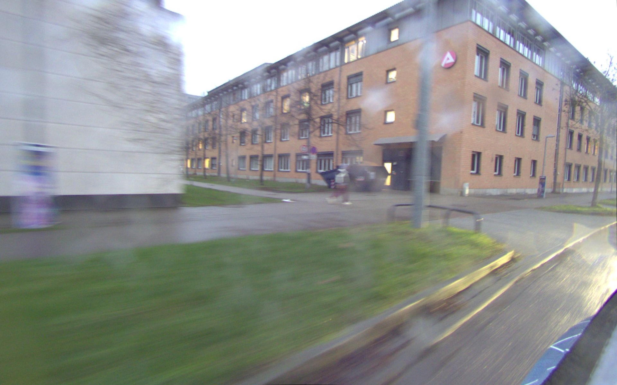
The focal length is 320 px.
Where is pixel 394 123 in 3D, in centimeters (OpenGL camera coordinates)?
(712, 502, -2519)

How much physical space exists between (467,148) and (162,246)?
19.4 meters

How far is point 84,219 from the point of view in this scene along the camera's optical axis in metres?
7.21

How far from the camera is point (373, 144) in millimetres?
26913

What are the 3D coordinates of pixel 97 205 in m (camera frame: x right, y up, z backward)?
(-5.73, -0.44, -8.85)

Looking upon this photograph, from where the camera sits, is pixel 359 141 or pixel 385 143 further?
pixel 359 141

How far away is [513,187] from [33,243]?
29985 millimetres

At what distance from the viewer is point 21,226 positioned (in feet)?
20.0

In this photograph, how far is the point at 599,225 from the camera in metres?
10.7

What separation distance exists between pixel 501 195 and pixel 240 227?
2178 cm

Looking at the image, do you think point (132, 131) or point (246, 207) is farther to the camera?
point (246, 207)

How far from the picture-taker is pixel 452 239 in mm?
6082

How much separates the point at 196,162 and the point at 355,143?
142 ft

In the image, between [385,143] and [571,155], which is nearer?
[385,143]

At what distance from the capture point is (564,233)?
8.80 meters

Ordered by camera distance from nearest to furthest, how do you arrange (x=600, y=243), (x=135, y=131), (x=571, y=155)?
1. (x=600, y=243)
2. (x=135, y=131)
3. (x=571, y=155)

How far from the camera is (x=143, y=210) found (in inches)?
353

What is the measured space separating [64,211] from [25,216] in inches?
84.7

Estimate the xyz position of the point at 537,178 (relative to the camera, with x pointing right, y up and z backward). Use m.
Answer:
(21.18, 0.87, -29.04)

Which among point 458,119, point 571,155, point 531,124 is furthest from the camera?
point 571,155

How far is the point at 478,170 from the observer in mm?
22938

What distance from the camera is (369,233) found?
623 cm

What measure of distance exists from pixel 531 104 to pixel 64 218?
108 ft
